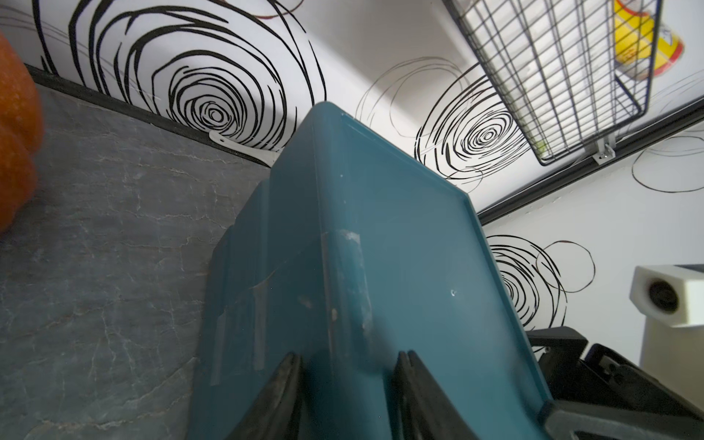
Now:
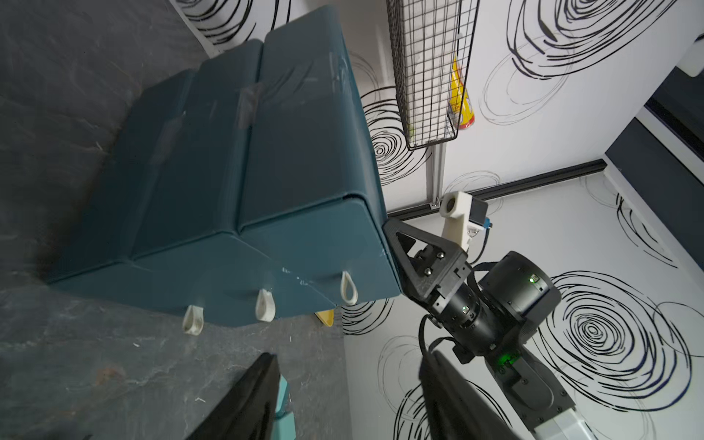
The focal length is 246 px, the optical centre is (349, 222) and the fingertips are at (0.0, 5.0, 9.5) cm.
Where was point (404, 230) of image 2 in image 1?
[588, 428]
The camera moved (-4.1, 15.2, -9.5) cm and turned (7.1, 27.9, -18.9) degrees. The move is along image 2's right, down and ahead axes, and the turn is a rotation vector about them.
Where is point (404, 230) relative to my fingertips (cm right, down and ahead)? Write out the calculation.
Same point in image 1: (588, 428)
Lens distortion: small
Without the rotation = (588, 428) rotated by (-7.1, -27.9, 18.9) degrees = (370, 471)
Shift in y = 471 - 230 = 241 px
Pixels from centre = 471 - 222 = 249 px
Depth = (focal length · move down - pixels from centre · move ahead) / shift = (246 · 15.2 - 249 · (-9.5)) / 241 = (3739.2 - (-2365.5)) / 241 = 6104.7 / 241 = 25.3 cm
Right of the camera = (x - centre x) · depth / focal length = (404 - 349) · 25.3 / 246 = 5.7 cm
Down from the camera = (y - centre y) · depth / focal length = (230 - 222) · 25.3 / 246 = 0.8 cm
Offset = (right, down, depth) - fingertips = (5.7, 0.8, 25.3) - (0.0, 5.0, 9.5) = (5.7, -4.2, 15.8) cm
Between the fingers? no
